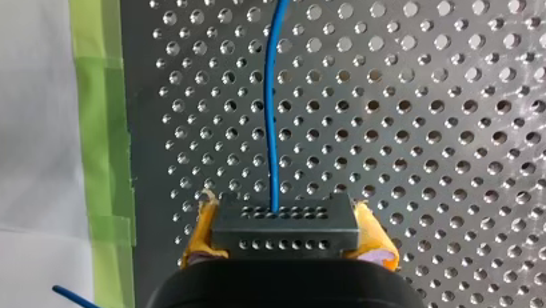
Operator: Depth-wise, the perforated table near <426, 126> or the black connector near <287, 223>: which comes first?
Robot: the black connector
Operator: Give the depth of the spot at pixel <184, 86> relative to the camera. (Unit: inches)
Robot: approx. 11.6 inches
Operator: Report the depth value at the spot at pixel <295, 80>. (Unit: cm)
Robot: approx. 27.7 centimetres
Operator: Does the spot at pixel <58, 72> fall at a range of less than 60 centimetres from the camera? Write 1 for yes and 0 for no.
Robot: 1
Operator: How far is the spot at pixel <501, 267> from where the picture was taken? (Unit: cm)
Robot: approx. 28.3 centimetres
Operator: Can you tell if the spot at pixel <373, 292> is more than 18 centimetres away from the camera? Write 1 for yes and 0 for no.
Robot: 0
